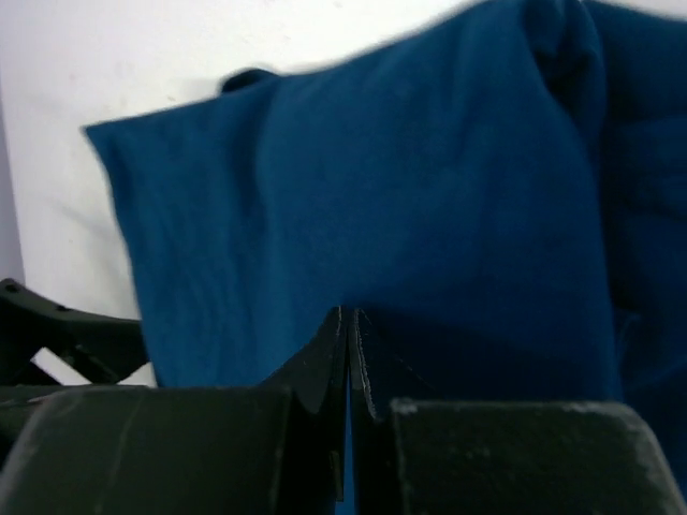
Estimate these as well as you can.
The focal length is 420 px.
Prompt: Quick sanity check: the spot at <70, 191> more than 30 cm out from the camera? (Y/N)
Response: Y

Prompt: Quick sanity check: the spot at <204, 329> more than 9 cm out from the camera? (Y/N)
Response: Y

Prompt: Quick sanity check: the spot at <289, 280> more than 30 cm out from the camera? (Y/N)
Response: N

Prompt: Quick sanity check: the spot at <348, 25> more than 11 cm out from the camera? (Y/N)
Response: Y

Prompt: Quick sanity check: the spot at <29, 64> more than 54 cm out from the camera? (Y/N)
Response: N

Prompt: Quick sanity check: the spot at <260, 199> more than 8 cm out from the camera? (Y/N)
Response: Y

Prompt: If you measured straight from the spot at <70, 191> to the spot at <204, 329> with a ruler, what would you get?
Response: 28.0 cm

